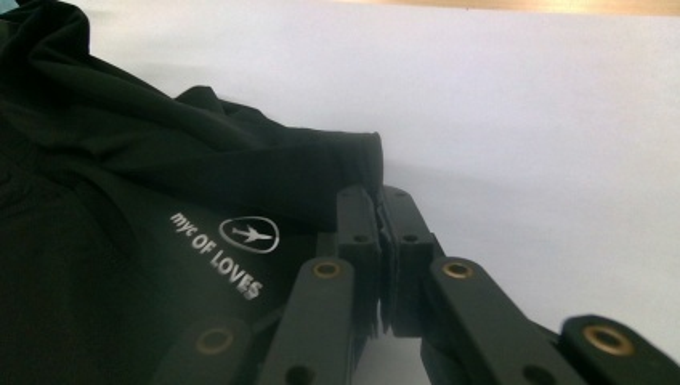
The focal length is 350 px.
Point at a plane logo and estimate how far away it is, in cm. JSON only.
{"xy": [249, 233], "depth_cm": 14.5}
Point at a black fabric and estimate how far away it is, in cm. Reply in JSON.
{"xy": [133, 164], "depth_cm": 17.7}
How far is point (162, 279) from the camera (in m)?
0.132
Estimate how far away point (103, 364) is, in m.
0.106
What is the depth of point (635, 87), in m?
0.202
